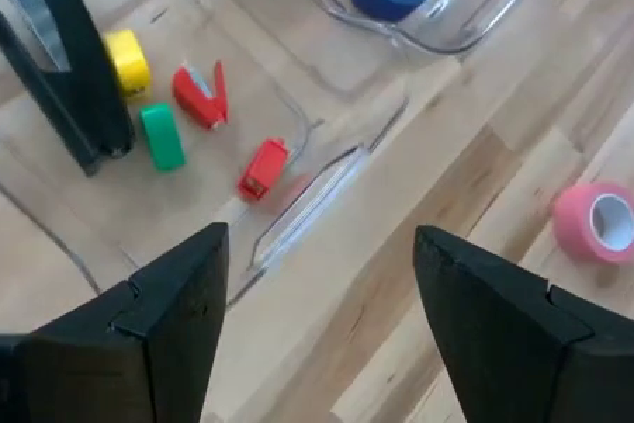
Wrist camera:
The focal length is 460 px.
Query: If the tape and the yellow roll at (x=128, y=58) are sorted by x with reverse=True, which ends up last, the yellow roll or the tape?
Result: the yellow roll
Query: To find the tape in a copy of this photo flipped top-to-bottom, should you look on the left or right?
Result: right
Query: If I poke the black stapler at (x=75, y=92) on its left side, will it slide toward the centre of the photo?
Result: yes
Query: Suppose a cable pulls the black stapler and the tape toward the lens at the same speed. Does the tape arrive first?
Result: no
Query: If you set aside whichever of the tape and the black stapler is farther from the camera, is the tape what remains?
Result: no
